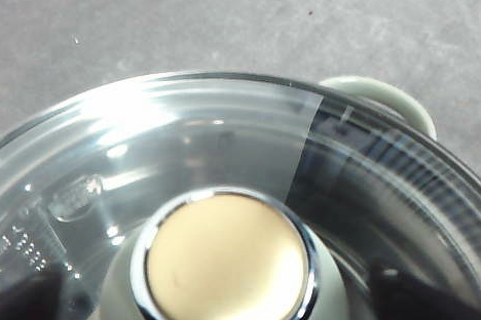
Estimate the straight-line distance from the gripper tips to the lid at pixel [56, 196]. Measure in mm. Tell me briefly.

I estimate 98 mm.

